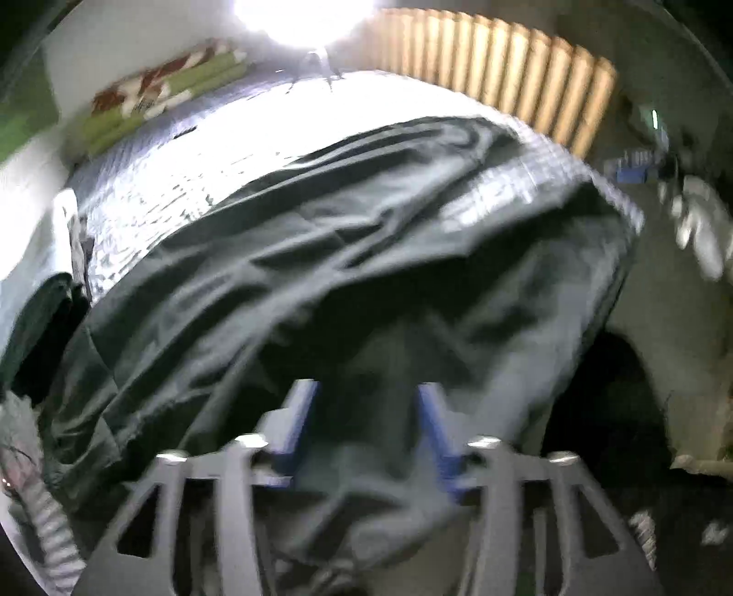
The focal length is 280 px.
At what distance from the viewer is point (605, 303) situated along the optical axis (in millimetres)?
245

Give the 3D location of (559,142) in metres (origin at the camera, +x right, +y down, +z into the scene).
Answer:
(0.470, -0.415, 0.483)

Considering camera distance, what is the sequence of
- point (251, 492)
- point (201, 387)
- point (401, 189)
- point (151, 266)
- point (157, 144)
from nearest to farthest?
point (251, 492)
point (201, 387)
point (151, 266)
point (401, 189)
point (157, 144)

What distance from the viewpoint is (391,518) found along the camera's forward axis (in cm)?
17.0

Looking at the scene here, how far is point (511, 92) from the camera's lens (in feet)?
1.617

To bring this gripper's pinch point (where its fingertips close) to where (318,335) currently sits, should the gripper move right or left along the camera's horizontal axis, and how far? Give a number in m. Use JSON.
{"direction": "left", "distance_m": 0.041}

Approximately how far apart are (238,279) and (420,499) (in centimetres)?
25.5

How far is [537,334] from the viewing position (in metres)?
0.236

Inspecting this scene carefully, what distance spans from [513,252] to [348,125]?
400mm

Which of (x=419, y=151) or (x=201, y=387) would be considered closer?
(x=201, y=387)

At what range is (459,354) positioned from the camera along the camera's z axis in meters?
0.234

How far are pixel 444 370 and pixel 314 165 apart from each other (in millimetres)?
319

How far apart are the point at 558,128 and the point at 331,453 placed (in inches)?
31.10

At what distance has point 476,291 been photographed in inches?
10.15

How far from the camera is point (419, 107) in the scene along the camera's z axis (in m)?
0.513

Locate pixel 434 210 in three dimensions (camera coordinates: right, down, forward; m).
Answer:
(0.082, -0.123, 0.327)

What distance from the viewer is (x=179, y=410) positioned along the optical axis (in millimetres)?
199

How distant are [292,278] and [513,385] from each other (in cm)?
22.4

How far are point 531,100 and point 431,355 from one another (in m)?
0.704

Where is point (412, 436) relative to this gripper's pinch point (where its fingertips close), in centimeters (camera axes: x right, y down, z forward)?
(3.5, 6.4, 7.3)

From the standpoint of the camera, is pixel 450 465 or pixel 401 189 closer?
pixel 450 465

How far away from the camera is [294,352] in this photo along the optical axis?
22.4cm

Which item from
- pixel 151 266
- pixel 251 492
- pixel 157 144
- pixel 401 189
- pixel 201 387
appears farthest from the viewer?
pixel 157 144

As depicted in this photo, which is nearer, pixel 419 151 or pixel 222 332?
pixel 222 332

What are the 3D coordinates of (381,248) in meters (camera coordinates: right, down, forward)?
(0.014, -0.066, 0.295)

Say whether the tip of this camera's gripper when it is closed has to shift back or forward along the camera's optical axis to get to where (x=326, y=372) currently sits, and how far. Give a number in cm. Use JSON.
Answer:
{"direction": "forward", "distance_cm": 9.2}

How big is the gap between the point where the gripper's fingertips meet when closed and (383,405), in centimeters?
9.3
